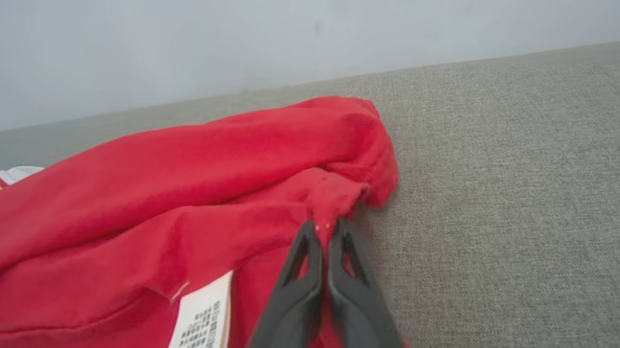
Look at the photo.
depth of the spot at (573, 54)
28.9 centimetres
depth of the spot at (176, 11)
46.4 centimetres
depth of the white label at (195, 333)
11.5 centimetres
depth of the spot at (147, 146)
17.5 centimetres
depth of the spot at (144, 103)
55.8 centimetres
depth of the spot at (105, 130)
32.4 centimetres
